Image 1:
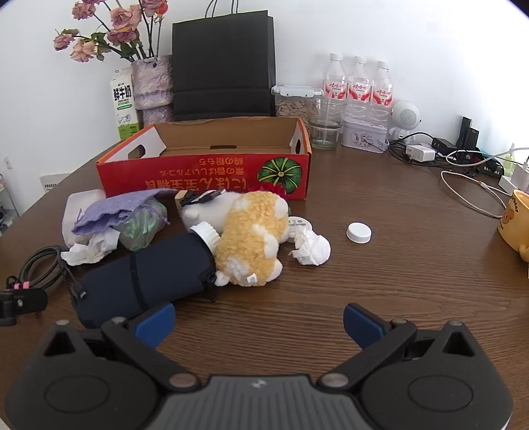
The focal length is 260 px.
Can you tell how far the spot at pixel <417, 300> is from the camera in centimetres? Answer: It's 21.8 cm away.
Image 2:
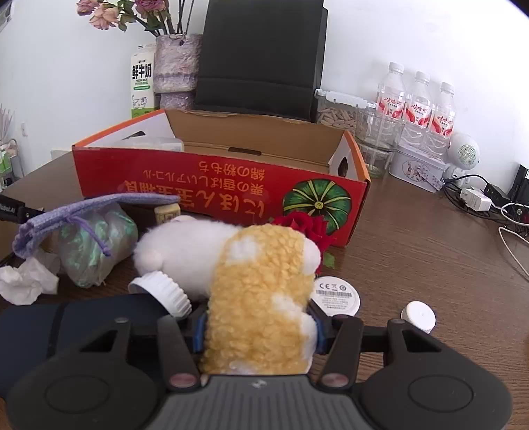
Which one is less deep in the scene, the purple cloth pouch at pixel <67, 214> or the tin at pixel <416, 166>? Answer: Pretty sure it's the purple cloth pouch.
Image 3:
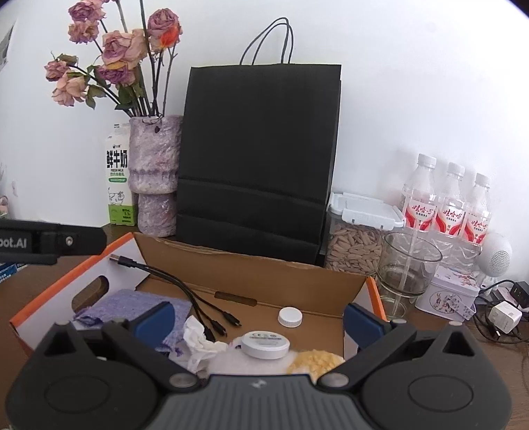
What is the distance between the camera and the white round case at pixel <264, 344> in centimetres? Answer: The camera is 18.9 cm from the white round case at pixel <264, 344>.
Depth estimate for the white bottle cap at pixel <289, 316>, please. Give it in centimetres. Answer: The camera is 30.1 cm from the white bottle cap at pixel <289, 316>.
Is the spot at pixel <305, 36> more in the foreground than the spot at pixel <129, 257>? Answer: no
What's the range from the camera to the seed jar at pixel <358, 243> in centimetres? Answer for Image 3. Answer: 36.8 cm.
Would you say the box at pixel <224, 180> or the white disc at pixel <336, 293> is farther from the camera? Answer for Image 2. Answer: My answer is the box.
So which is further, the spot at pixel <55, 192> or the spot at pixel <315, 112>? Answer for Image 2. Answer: The spot at pixel <315, 112> is farther.
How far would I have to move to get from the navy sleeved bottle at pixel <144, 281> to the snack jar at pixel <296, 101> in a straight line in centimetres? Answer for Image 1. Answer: Roughly 53.0 cm in a straight line.
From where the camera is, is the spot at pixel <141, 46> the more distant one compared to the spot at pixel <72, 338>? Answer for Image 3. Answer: yes
